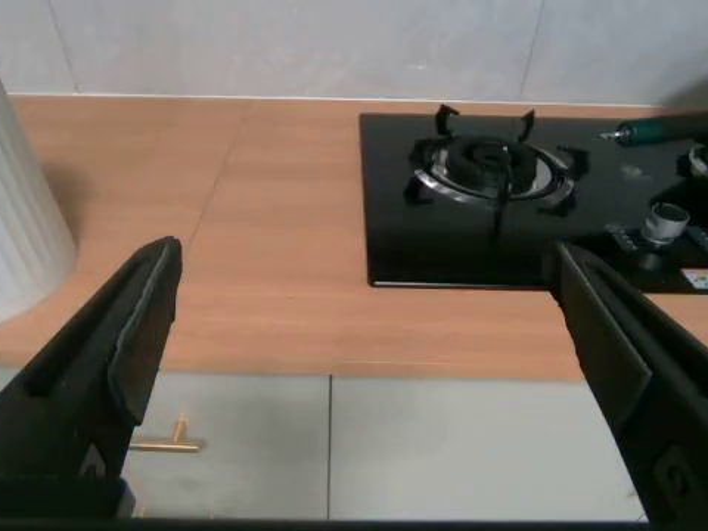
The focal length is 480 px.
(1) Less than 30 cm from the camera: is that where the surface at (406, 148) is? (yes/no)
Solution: No
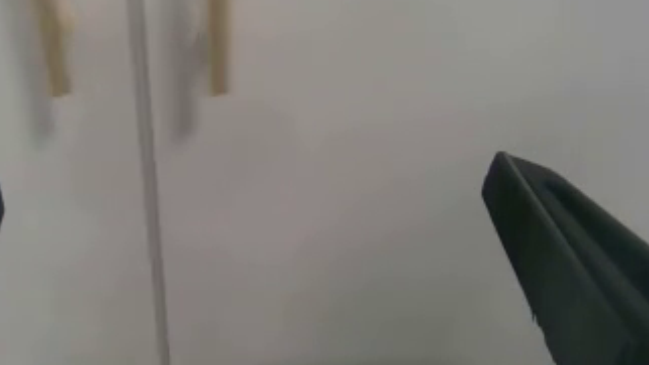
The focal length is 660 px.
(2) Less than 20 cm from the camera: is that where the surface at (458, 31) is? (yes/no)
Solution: No
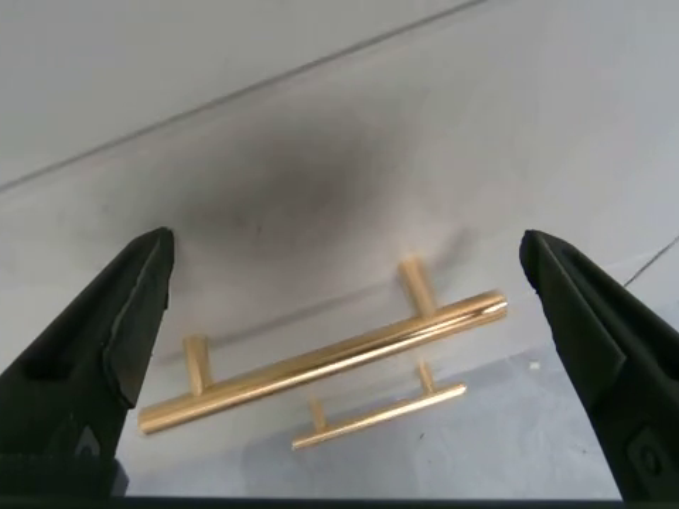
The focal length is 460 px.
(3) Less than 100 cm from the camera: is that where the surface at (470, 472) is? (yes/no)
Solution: Yes
